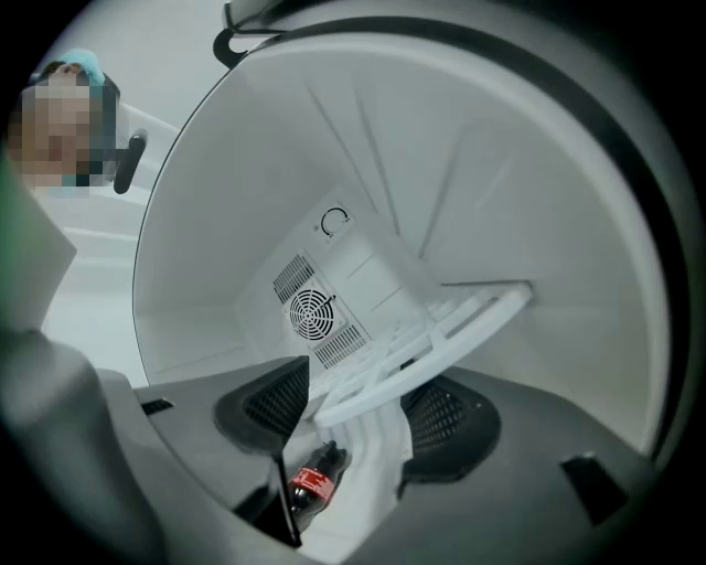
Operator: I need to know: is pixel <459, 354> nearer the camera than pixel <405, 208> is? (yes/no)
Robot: yes
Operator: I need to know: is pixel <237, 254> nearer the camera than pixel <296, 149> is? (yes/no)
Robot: no
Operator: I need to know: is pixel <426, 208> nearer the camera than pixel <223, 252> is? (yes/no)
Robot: yes
